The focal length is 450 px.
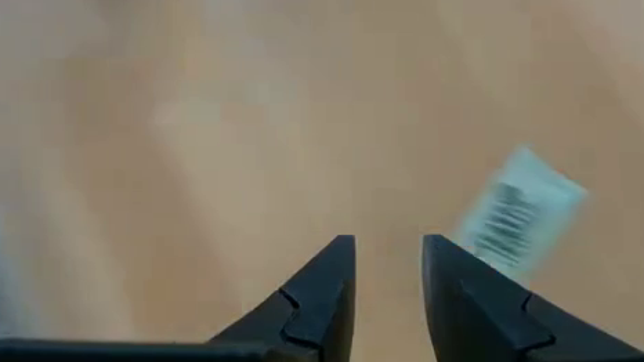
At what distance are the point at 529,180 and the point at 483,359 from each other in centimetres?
15.7

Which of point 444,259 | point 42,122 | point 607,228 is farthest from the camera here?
point 42,122

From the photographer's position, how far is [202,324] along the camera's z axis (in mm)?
214

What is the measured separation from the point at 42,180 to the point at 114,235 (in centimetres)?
4.6

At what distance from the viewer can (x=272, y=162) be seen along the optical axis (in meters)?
0.214

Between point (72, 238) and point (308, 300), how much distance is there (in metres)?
0.192

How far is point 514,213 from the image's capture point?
7.96 inches

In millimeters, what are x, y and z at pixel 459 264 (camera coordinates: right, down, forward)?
(26, 16, 85)

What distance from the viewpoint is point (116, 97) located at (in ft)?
0.718

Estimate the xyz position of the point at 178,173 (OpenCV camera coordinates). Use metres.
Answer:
(-0.068, -0.004, 0.216)

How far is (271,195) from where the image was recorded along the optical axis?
0.702 feet

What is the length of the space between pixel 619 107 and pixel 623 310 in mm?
92

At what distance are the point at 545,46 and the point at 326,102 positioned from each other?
11.0cm

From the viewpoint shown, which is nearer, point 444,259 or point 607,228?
point 444,259

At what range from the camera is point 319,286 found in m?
0.076

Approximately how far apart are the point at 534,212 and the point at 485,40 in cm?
8.5

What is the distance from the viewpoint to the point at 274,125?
0.213 metres

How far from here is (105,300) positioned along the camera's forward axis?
0.219 m

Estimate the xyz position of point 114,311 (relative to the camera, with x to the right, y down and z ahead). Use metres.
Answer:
(-0.101, 0.063, 0.218)

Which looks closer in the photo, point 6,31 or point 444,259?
point 444,259

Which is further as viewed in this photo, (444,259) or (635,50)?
(635,50)

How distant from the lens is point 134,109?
21.7cm

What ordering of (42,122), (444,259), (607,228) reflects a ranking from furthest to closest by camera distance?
(42,122) > (607,228) > (444,259)
